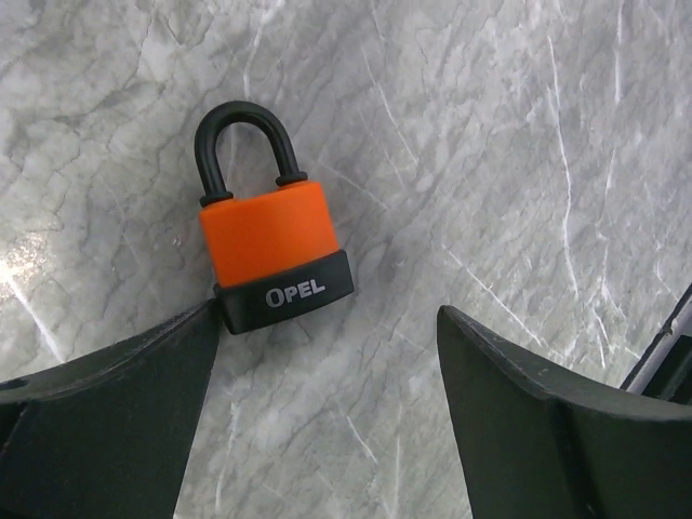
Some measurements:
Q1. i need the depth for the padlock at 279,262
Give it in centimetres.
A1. It's roughly 13.8 cm from the lens.

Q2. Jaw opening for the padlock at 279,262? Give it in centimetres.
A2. The padlock at 279,262: about 4.0 cm.

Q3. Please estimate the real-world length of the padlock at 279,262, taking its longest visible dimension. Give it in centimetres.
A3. 7.3 cm.

